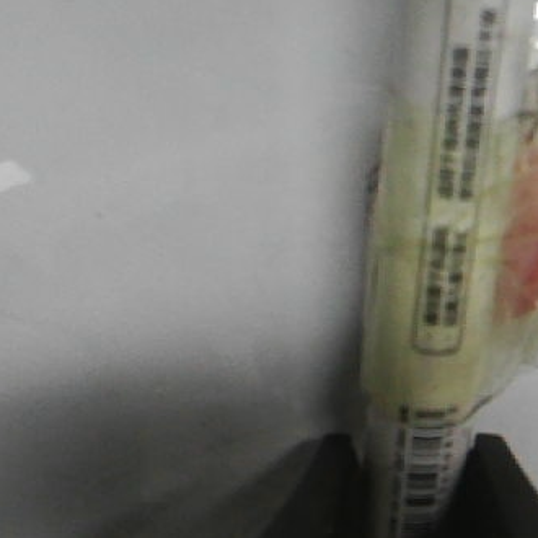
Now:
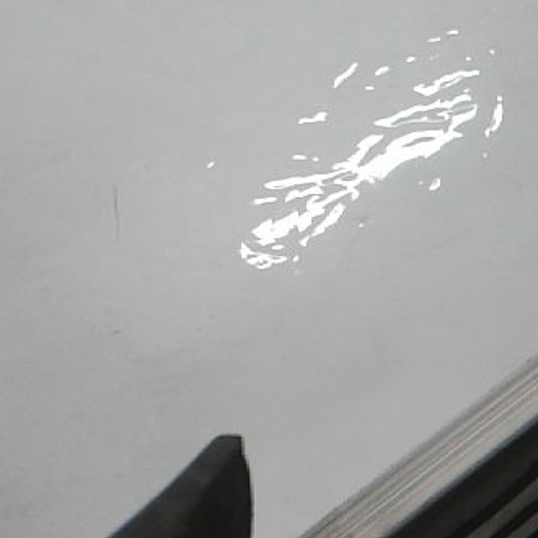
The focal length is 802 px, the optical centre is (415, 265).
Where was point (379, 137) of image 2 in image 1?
out of view
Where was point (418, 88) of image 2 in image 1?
out of view
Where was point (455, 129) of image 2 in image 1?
out of view
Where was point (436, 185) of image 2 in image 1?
out of view
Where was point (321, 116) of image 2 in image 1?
out of view
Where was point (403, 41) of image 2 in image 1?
out of view
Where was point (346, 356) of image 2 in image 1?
out of view
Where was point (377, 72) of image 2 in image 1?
out of view
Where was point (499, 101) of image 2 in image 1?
out of view
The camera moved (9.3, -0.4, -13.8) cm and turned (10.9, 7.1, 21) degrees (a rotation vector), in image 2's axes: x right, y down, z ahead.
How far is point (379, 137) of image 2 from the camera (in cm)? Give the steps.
Same point in image 1: out of view, so can't triangulate
Depth ≈ 27.4 cm
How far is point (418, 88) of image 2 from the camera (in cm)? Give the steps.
Same point in image 1: out of view, so can't triangulate
Depth ≈ 27.6 cm
